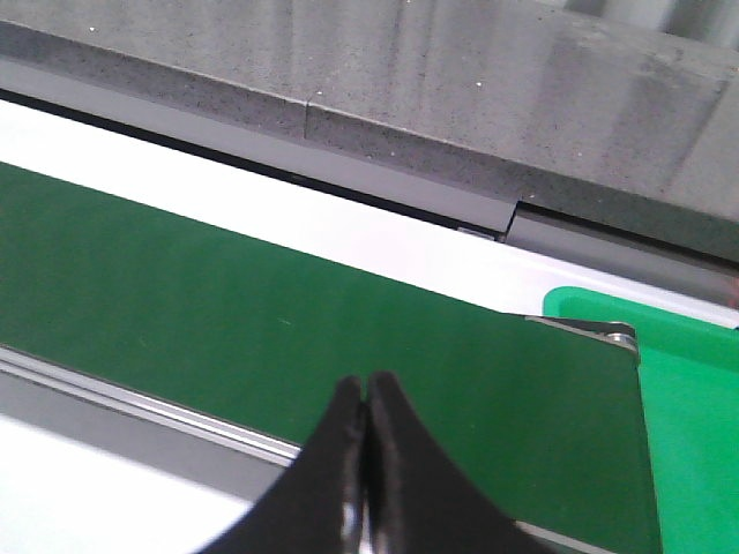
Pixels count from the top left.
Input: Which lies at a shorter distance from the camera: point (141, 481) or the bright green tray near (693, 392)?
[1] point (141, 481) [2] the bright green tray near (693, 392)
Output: 1
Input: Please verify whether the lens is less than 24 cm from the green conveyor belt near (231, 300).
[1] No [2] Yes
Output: 1
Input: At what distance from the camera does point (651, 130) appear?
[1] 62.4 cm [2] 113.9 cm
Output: 1
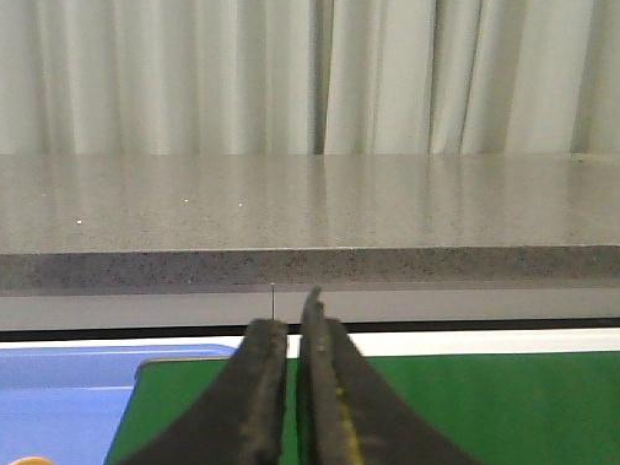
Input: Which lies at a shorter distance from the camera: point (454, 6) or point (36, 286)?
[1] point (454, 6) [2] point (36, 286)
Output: 2
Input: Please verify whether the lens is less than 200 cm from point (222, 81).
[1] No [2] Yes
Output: 2
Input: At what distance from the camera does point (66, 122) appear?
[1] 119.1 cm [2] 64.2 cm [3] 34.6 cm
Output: 1
